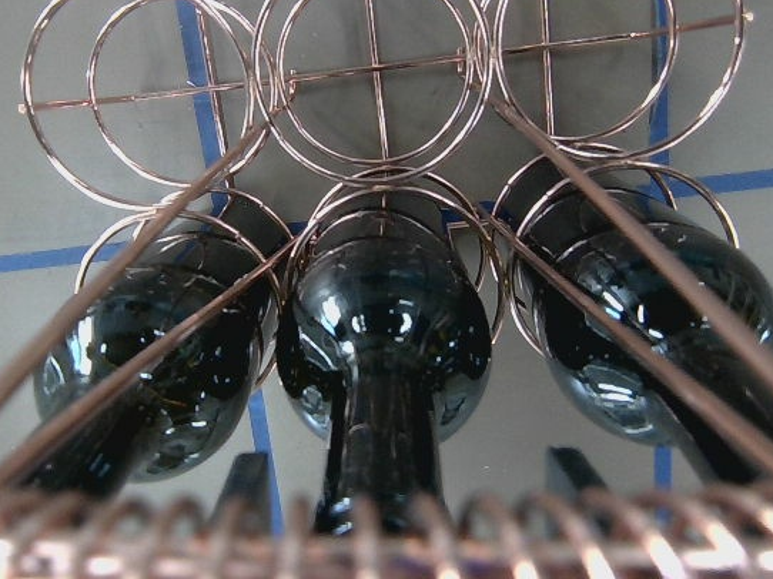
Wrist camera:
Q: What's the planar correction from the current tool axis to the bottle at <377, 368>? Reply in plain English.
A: The in-plane displacement between the gripper axis and the bottle at <377, 368> amounts to 0.7 centimetres left and 2.3 centimetres up.
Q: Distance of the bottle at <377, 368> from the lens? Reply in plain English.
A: The camera depth at the bottle at <377, 368> is 17.3 centimetres.
